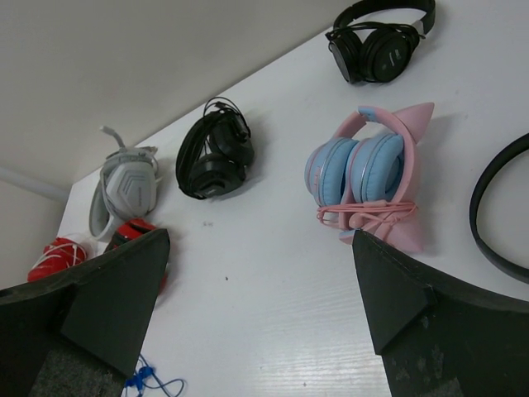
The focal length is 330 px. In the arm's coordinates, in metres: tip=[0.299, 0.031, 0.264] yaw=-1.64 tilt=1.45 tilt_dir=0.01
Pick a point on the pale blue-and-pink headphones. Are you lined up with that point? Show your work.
Pale blue-and-pink headphones: pixel (364, 179)
Where the gripper would land if it went straight down: (405, 324)
Error right in the image ≈ 0.005 m (as if seen from straight overhead; perspective puts the point's pixel left of the landing spot)
Error up in the image ≈ 0.132 m
Image right, in the arm's axes = (cos(yaw), sin(yaw)) = (cos(-1.64), sin(-1.64)) = (-0.069, -0.998)
Image up, in the arm's axes = (-sin(yaw), cos(yaw)) = (0.998, -0.069)
Move = error right · image right + error up · image up = 0.005 · (-0.069, -0.998) + 0.132 · (0.998, -0.069) = (0.131, -0.014) m
Target = tip + move = (0.299, 0.031) + (0.131, -0.014) = (0.430, 0.017) m
Distance to move = √(0.131² + (-0.014)²) = 0.132 m
Lined up (within 0.02 m)? 0.132 ≥ 0.02, so no
